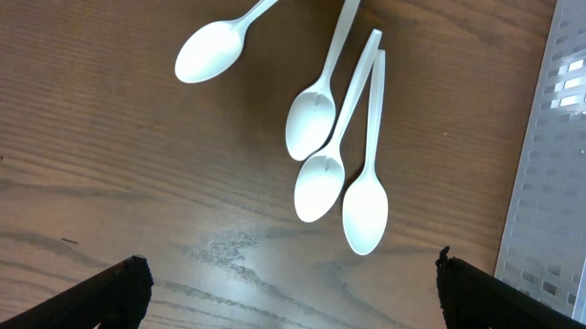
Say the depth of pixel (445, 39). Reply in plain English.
About 0.262 meters from the camera.

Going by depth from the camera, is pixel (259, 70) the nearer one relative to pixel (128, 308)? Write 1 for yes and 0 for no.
0

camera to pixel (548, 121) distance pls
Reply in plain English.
It's about 0.248 meters away.

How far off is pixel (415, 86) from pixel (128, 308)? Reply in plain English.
I get 0.256 meters.

